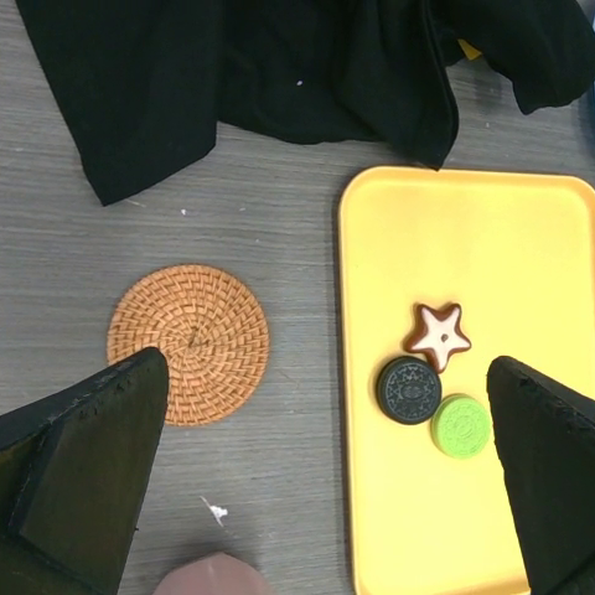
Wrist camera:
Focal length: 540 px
Operator: Is the dark round cookie at pixel 408,381 sitting left or right of the black cloth at pixel 312,71 in the photo? Format: JSON
Robot: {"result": "right"}
Operator: To line up with the gripper, should the star cookie at pixel 436,340 travel right or left across the picture? Format: JSON
Robot: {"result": "left"}
Operator: Does forward motion of 60 millimeters put the gripper's fingertips on the near side of the point level with the star cookie at pixel 436,340? Format: JSON
Robot: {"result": true}
Operator: In the picture, does the path from the black cloth at pixel 312,71 to the dark round cookie at pixel 408,381 go down or up? Format: JSON
Robot: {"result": "down"}
